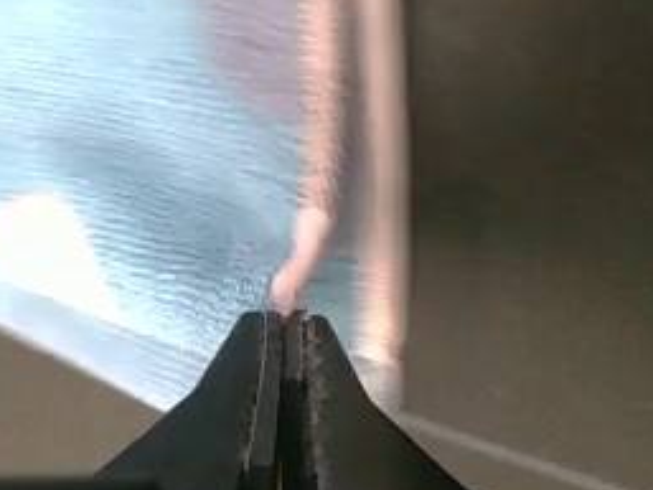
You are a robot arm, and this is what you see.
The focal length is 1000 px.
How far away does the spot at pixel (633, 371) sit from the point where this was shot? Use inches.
6.2 inches
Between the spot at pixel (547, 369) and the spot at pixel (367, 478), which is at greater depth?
the spot at pixel (547, 369)
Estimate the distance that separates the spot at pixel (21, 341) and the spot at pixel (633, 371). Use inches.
5.7 inches
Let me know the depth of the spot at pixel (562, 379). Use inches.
6.5 inches
